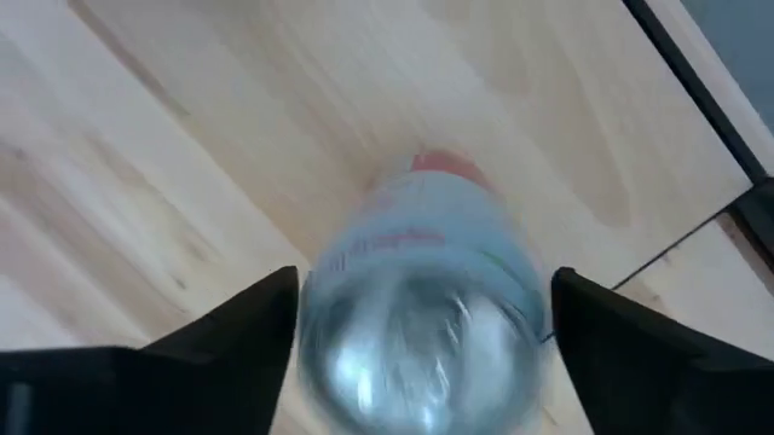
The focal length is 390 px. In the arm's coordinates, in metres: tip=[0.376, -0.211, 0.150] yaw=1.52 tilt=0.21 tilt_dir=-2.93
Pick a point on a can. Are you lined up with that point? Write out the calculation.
Can: at (422, 307)
Going straight down, the gripper lands at: (429, 285)
Error right in the picture: about -0.003 m
Error up in the picture: about -0.002 m
Picture right, in the arm's axes = (cos(yaw), sin(yaw)) = (cos(1.52), sin(1.52)) = (0.051, 0.999)
Picture up, in the arm's axes = (-sin(yaw), cos(yaw)) = (-0.999, 0.051)
Move = error right * picture right + error up * picture up = -0.003 * (0.051, 0.999) + (-0.002) * (-0.999, 0.051) = (0.002, -0.003) m
New position = tip + move = (0.376, -0.211) + (0.002, -0.003) = (0.378, -0.214) m
Length of the move = sqrt(0.002^2 + (-0.003)^2) = 0.004 m
Lined up (within 0.02 m)? 0.004 < 0.02, so yes
